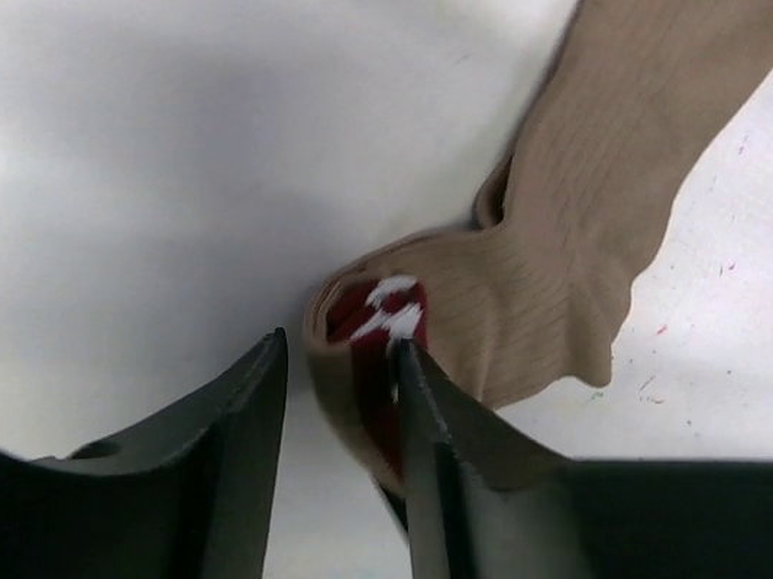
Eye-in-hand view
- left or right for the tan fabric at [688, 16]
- right
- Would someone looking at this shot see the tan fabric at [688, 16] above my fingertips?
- yep
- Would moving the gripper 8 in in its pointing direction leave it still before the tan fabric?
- nope
